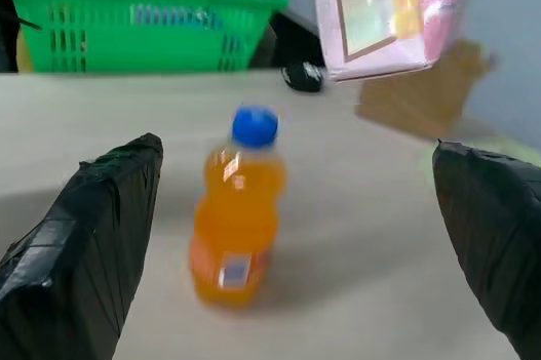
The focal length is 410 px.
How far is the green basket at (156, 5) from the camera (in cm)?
58.0
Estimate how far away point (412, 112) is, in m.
0.565
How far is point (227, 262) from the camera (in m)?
0.267
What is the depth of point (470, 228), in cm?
8.3
